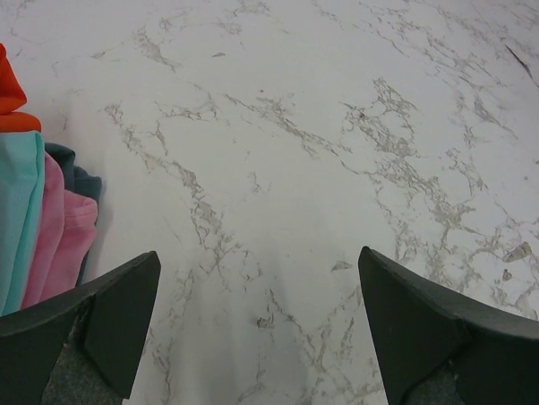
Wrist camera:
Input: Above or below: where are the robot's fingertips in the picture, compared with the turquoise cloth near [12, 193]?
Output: The robot's fingertips appear below the turquoise cloth near [12, 193] in the picture.
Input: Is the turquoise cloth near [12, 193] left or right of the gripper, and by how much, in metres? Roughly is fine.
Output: Maybe 0.11 metres to the left.
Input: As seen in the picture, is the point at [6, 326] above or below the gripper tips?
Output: In the picture, the point at [6, 326] is below the gripper tips.
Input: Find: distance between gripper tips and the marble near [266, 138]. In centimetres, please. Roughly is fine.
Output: Estimated at 15 centimetres.
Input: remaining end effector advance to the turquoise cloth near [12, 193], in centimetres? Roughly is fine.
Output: Estimated 3 centimetres.
